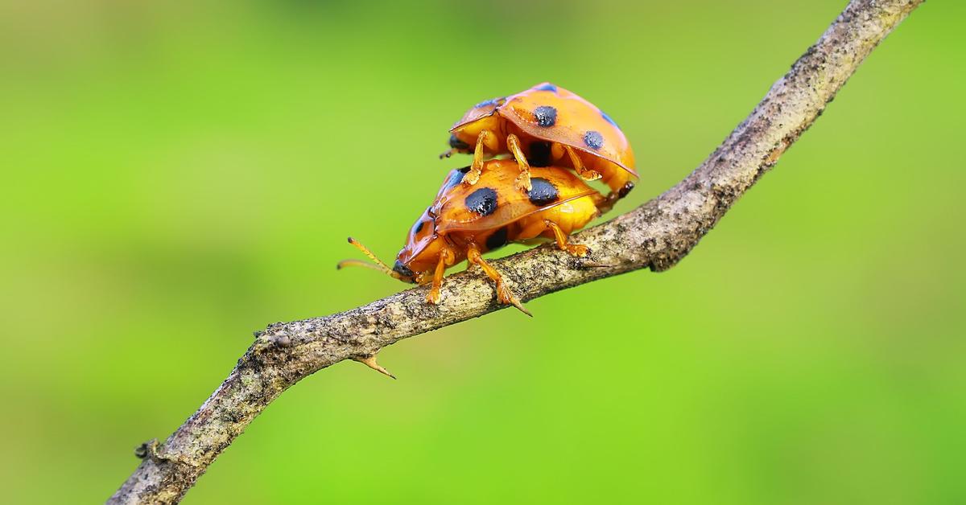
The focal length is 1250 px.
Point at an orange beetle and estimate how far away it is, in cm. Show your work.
Position in the image: (489, 223)
Opposite edges: (340, 268), (591, 188)
Size in the image = √((591 - 340)² + (268 - 188)²) = 263 px
True size ≈ 1.2 cm
Distance = focal length · true size / size in the image = 1250 · 1.2 / 263 = 5.7 cm
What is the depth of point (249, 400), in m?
0.054
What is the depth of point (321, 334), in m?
0.054
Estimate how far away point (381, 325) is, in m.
0.054
